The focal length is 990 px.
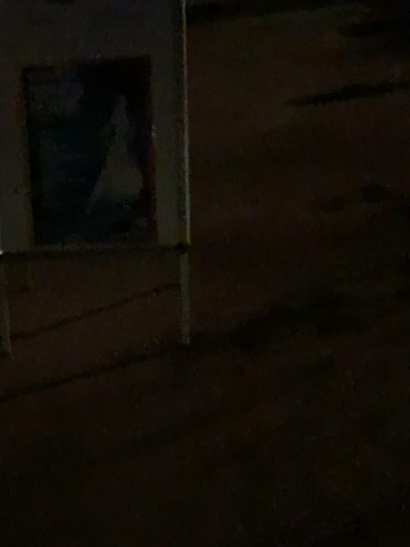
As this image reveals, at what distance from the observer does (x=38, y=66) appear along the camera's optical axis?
3.14 meters

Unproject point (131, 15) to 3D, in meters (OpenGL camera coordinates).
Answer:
(-0.23, 0.81, -3.15)

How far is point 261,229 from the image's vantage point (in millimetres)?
4350

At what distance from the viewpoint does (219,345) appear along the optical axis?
3327 millimetres

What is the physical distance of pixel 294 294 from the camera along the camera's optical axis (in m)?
3.70

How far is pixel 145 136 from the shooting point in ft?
10.4

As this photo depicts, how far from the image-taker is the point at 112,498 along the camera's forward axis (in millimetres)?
2484

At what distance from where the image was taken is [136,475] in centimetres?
259

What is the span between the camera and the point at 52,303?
366cm

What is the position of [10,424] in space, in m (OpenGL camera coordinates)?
(-0.57, -0.44, -2.85)

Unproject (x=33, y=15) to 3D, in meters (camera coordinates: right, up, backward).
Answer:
(-0.54, 0.82, -3.15)

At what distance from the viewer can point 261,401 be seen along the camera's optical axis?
2966 mm
